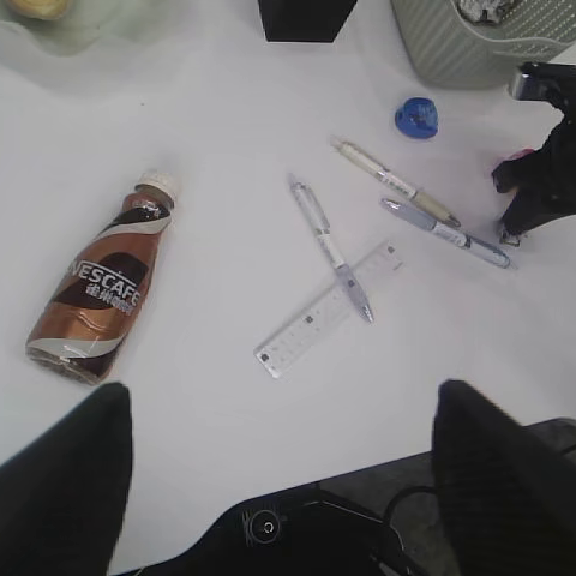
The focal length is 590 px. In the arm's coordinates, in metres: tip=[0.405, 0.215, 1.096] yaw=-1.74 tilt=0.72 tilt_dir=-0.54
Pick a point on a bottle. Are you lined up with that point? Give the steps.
Bottle: at (78, 335)
Spot straight below the gripper: (133, 441)
Gap right in the image ≈ -0.045 m
Gap up in the image ≈ 0.064 m
Image right, in the arm's axes = (cos(yaw), sin(yaw)) = (cos(-1.74), sin(-1.74)) = (-0.168, -0.986)
Image up, in the arm's axes = (-sin(yaw), cos(yaw)) = (0.986, -0.168)
Move = gap right × image right + gap up × image up = -0.045 × (-0.168, -0.986) + 0.064 × (0.986, -0.168) = (0.071, 0.034) m
New position = tip + move = (0.405, 0.215) + (0.071, 0.034) = (0.476, 0.249) m
Distance to move = √(0.071² + 0.034²) = 0.079 m
Lined up (within 0.02 m)? 0.079 ≥ 0.02, so no
